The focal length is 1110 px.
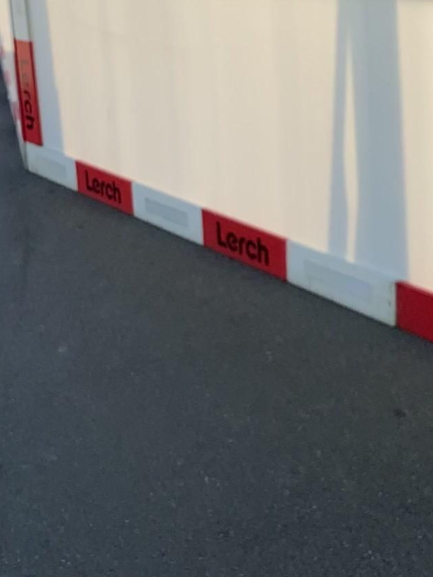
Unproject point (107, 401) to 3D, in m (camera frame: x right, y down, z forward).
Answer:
(-0.29, 0.30, 2.99)

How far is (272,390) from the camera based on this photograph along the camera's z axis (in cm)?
300

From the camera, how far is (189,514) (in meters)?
2.49

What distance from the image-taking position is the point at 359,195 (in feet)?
10.8

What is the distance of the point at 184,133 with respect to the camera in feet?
13.3

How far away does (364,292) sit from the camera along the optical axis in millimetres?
3422

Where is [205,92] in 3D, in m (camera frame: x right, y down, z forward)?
(-0.04, -0.69, 3.87)

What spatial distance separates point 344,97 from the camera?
3250mm

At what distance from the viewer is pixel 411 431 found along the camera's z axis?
2.75m

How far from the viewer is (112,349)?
330 centimetres

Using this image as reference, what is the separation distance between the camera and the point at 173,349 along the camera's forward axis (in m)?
3.28

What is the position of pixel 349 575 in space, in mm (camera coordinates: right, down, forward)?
(258, 560, 2269)
